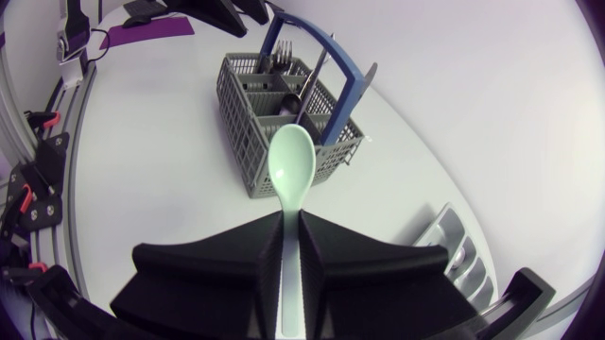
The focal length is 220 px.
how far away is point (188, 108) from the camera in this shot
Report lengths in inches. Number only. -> 14.8
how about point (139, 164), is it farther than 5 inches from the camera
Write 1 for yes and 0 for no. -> 1
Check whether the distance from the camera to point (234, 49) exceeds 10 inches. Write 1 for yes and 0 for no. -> 1
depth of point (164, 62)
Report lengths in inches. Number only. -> 17.5
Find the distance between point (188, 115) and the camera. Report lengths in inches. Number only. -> 14.3
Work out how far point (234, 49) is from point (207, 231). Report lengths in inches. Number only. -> 21.8
